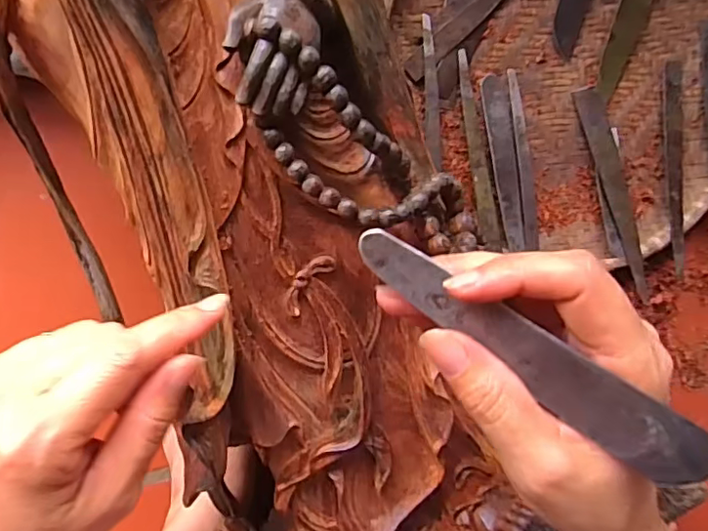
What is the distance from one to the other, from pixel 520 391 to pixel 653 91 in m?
0.427

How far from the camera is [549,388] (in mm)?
198

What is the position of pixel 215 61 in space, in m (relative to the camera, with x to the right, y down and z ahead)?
(-0.058, -0.085, 0.221)

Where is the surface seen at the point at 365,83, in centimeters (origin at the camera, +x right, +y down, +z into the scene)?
(0.4, -8.2, 24.3)

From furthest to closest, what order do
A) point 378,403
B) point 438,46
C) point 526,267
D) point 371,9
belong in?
point 438,46, point 378,403, point 371,9, point 526,267

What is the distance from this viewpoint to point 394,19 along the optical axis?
45.0cm

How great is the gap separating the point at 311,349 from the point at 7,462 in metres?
0.134

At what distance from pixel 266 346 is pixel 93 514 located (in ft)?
0.334

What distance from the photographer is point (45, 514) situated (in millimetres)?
185

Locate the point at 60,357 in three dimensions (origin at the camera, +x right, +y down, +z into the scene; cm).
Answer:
(-10.8, 3.3, 19.7)

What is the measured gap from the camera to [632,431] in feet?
0.630

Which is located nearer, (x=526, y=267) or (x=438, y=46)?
(x=526, y=267)

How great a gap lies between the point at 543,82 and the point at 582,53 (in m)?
0.044

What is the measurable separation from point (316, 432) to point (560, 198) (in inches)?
13.03

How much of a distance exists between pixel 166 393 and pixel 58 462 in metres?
0.041

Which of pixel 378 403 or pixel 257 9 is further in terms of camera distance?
pixel 378 403

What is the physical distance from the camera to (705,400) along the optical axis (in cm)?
55.5

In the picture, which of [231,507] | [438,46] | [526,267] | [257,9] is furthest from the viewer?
[438,46]

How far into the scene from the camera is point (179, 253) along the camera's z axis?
237mm

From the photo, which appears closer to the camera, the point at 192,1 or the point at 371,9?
the point at 192,1

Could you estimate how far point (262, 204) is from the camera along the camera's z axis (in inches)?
9.53

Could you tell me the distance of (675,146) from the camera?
0.502m

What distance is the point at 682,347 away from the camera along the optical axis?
0.541 meters
